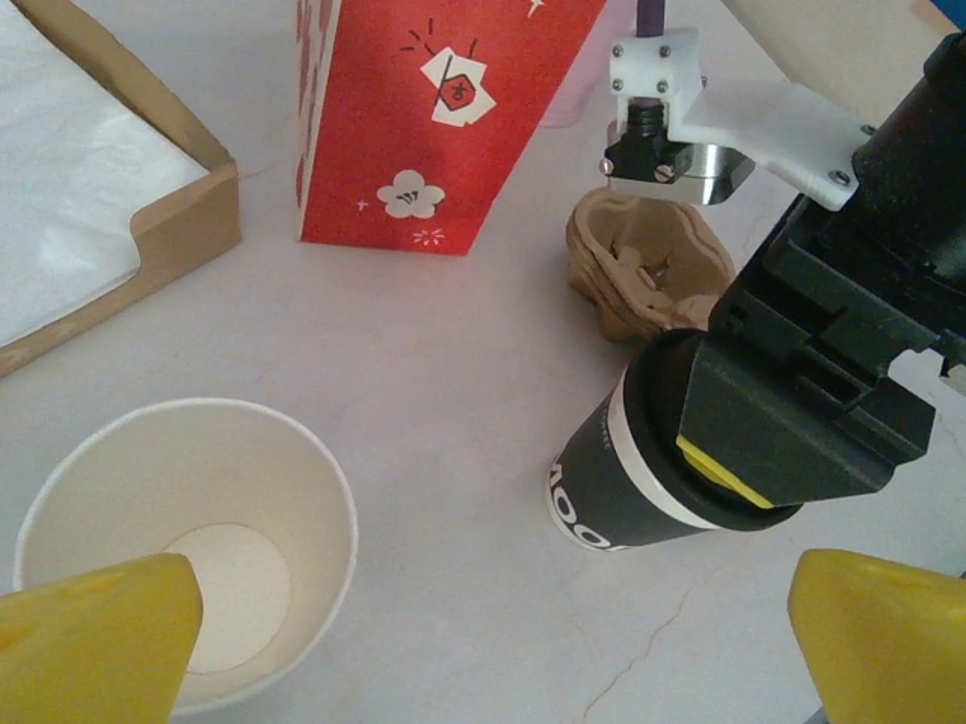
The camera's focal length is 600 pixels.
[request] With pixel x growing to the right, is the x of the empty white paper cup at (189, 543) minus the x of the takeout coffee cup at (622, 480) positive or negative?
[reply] negative
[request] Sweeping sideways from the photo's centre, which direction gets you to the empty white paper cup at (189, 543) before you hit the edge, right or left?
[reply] left
